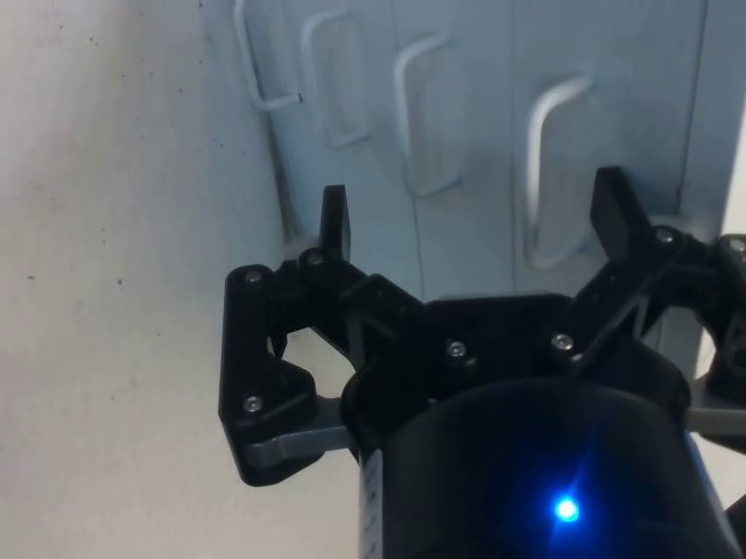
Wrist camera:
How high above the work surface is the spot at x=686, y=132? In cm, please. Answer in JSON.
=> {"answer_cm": 31.9}
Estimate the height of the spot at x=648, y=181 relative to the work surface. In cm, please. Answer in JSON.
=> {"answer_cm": 30.8}
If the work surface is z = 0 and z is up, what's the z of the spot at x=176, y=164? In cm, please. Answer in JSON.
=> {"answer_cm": 0.0}
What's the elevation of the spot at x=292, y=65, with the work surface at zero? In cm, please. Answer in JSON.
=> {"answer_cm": 5.2}
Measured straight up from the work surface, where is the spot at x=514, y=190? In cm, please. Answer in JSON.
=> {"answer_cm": 24.5}
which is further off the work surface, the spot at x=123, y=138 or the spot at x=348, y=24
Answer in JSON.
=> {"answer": "spot at x=348, y=24"}
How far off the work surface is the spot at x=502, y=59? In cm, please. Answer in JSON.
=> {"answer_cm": 24.0}
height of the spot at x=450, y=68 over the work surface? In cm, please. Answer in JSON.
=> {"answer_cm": 20.9}
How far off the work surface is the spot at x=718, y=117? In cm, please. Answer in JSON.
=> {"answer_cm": 33.0}
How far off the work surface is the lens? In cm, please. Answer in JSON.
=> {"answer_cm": 44.4}
